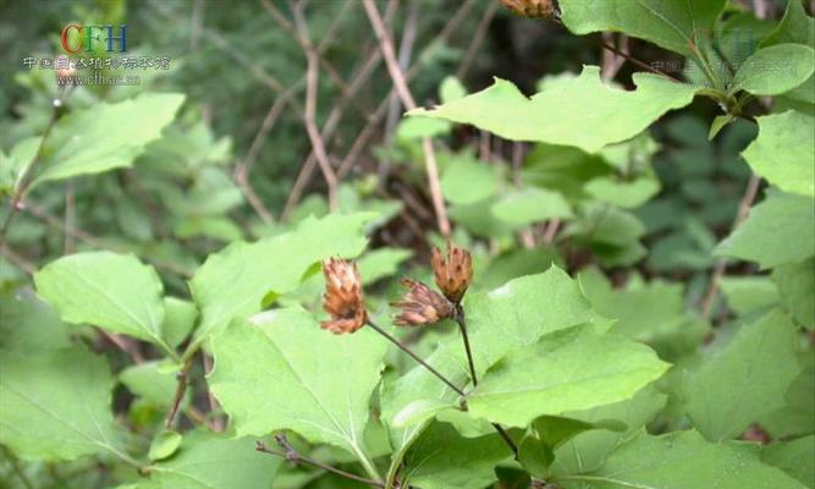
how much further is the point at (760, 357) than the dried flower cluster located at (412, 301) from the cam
3.0 in
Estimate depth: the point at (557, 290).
13.7 in
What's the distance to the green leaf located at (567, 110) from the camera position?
13.0 in
